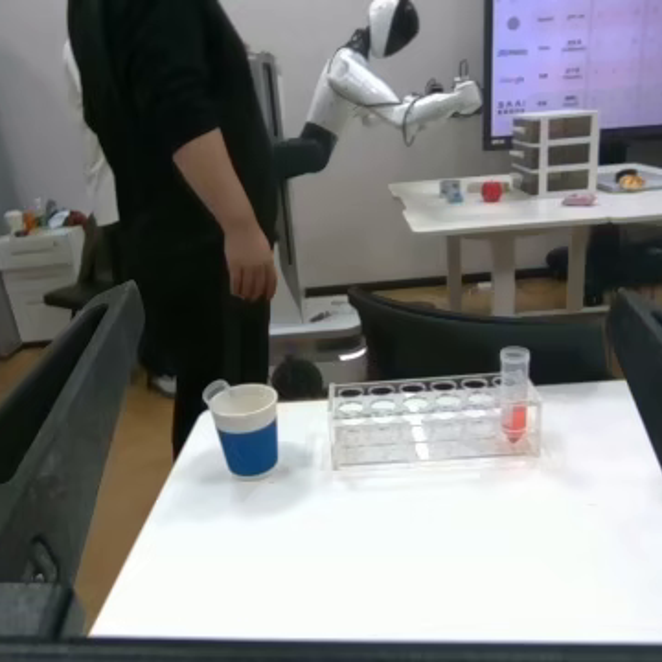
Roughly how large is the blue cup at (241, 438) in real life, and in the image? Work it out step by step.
Real span ≈ 10.3 cm
Edge pixels: (240, 386), (243, 476)
Span in the image = √((243 − 240)² + (476 − 386)²) = 90 px
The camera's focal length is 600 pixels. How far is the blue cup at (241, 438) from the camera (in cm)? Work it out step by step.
Depth = focal length × real span / span in the image = 600 × 10.3 / 90 = 68.7 cm
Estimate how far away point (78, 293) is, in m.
2.691
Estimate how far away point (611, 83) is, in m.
2.845
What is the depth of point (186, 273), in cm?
113.2
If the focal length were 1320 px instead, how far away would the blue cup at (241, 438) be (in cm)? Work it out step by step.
Depth = focal length × real span / span in the image = 1320 × 10.3 / 90 = 151.1 cm
